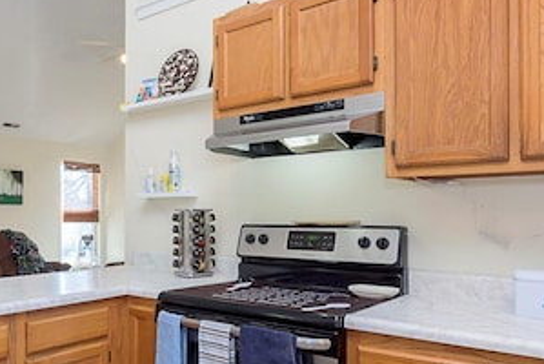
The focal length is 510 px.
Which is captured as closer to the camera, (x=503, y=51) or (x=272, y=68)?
(x=503, y=51)

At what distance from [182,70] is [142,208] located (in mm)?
835

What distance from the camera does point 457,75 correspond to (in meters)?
1.86

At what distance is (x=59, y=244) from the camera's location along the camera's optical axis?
291 inches

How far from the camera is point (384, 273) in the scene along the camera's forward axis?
2119mm

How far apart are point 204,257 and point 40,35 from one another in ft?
13.1

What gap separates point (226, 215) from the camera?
264 centimetres

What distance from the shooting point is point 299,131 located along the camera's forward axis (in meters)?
2.01

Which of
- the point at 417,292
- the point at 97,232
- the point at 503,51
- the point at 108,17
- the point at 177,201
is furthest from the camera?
the point at 97,232

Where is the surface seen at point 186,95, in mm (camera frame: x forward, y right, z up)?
(2602, -453, 440)

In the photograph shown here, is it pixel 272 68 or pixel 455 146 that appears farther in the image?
pixel 272 68

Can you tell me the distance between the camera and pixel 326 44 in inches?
82.1

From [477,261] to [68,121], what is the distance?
6.17 metres

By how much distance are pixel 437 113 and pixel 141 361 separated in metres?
1.48

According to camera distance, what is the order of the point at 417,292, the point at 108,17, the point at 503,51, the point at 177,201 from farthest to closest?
the point at 108,17 > the point at 177,201 > the point at 417,292 > the point at 503,51

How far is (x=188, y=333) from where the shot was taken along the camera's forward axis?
1.84 metres

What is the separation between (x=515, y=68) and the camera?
5.79 feet

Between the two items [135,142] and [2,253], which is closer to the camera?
[135,142]

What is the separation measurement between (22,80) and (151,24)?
3.64m

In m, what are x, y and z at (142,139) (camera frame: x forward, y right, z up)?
(2.95, -0.78, 0.25)

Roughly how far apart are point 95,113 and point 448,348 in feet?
21.3

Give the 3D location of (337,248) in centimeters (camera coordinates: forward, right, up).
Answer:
(219, 25, -28)

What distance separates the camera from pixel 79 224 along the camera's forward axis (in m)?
7.84
